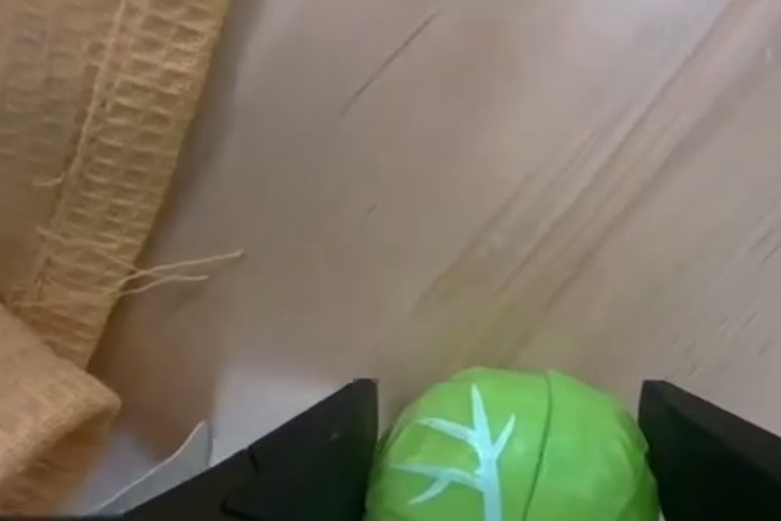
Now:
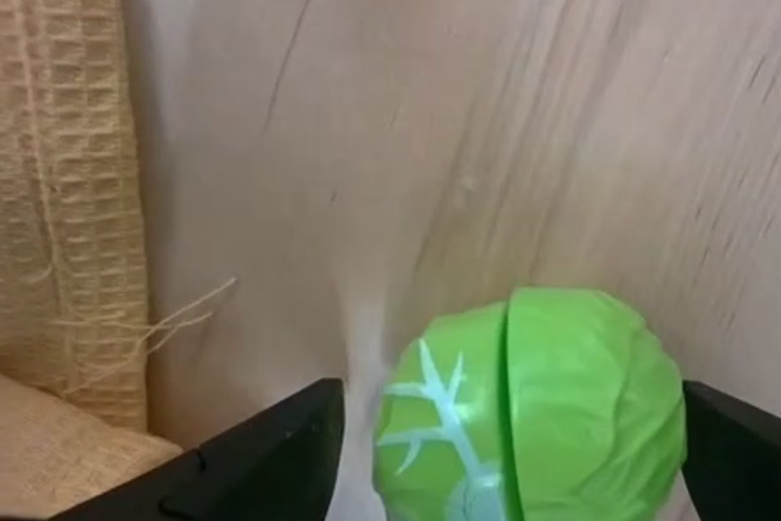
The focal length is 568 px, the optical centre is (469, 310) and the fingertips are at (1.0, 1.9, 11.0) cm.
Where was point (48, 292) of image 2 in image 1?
[46, 200]
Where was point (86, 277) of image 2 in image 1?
[95, 199]
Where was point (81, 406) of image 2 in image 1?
[27, 323]
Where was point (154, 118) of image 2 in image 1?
[229, 72]
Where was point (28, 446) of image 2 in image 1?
out of view
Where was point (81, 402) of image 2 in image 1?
[28, 319]
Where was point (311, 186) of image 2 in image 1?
[354, 193]
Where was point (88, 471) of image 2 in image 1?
[25, 397]
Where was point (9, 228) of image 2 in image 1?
[40, 125]
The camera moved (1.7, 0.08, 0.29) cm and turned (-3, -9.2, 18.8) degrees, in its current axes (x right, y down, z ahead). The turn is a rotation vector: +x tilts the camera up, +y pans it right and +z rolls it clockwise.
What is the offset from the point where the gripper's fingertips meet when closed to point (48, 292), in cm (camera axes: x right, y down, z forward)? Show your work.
Same point in image 1: (46, 200)
Lens distortion: small
With the camera's turn undone = (46, 200) rotated by (3, 9.2, -18.8) degrees = (155, 297)
Shift in x = 155 - 48 = 107 px
Pixels from centre = 155 - 469 = -314 px
Depth = (focal length · move right - pixels from centre · move ahead) / shift = (568 · 1.7 - (-314) · 0.29) / 107 = (965.6 - (-91.06)) / 107 = 1056.66 / 107 = 9.9 cm
Right of the camera ≈ -7.5 cm
Down from the camera ≈ -0.3 cm
Offset = (right, down, depth) - fingertips = (-7.5, -0.3, 9.9) - (1.0, 1.9, 11.0) = (-8.5, -2.2, -1.1) cm
If I closed now, would that point be between the fingertips? no
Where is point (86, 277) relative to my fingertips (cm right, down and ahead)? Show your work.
Same point in image 1: (95, 199)
Lens distortion: small
With the camera's turn undone = (95, 199) rotated by (3, 9.2, -18.8) degrees = (193, 282)
Shift in x = 193 - 86 = 107 px
Pixels from centre = 193 - 469 = -276 px
Depth = (focal length · move right - pixels from centre · move ahead) / shift = (568 · 1.7 - (-276) · 0.29) / 107 = (965.6 - (-80.04)) / 107 = 1045.64 / 107 = 9.8 cm
Right of the camera = (x - centre x) · depth / focal length = (86 - 469) · 9.8 / 568 = -6.6 cm
Down from the camera = (y - centre y) · depth / focal length = (277 - 310) · 9.8 / 568 = -0.6 cm
Offset = (right, down, depth) - fingertips = (-6.6, -0.6, 9.8) - (1.0, 1.9, 11.0) = (-7.6, -2.5, -1.2) cm
If I closed now, would that point be between the fingertips? no
